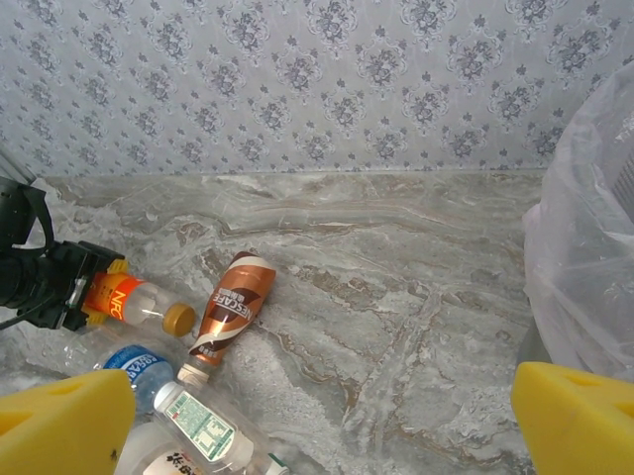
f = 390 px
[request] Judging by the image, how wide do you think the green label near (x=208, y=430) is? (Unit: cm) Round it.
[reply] approximately 3cm
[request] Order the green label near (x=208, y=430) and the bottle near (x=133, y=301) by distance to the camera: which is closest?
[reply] the green label
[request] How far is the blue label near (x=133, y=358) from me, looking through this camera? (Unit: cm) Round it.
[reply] approximately 41cm
